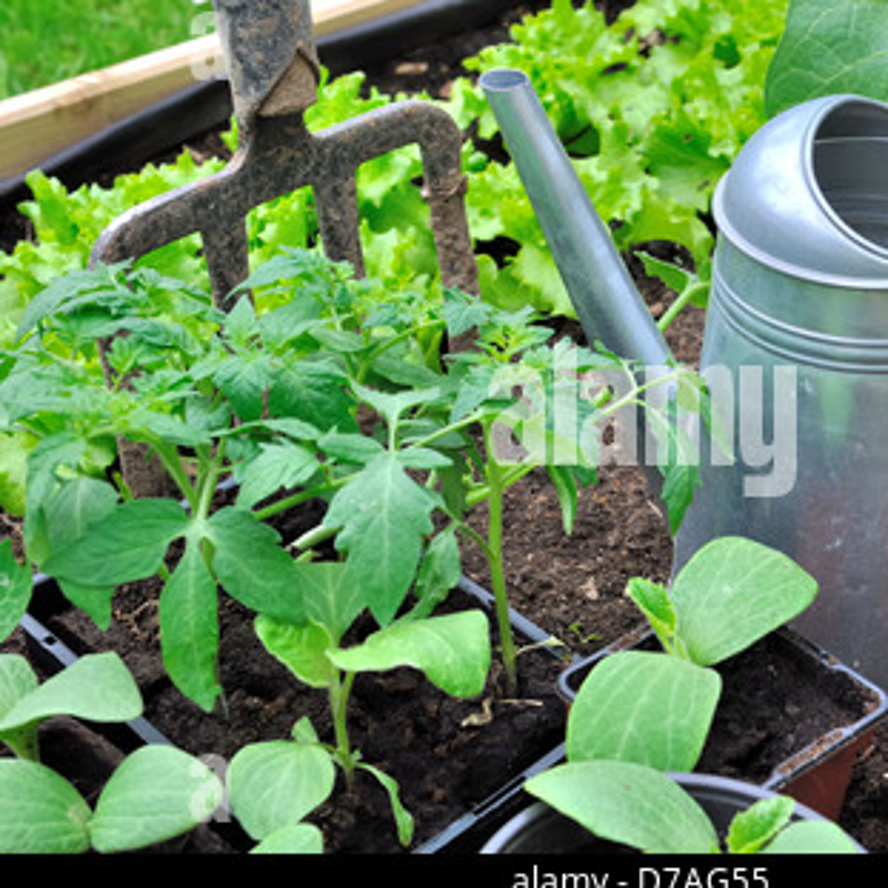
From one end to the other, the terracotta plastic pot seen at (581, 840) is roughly 10.9cm.
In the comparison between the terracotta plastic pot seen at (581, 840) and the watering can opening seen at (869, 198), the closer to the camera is the terracotta plastic pot.
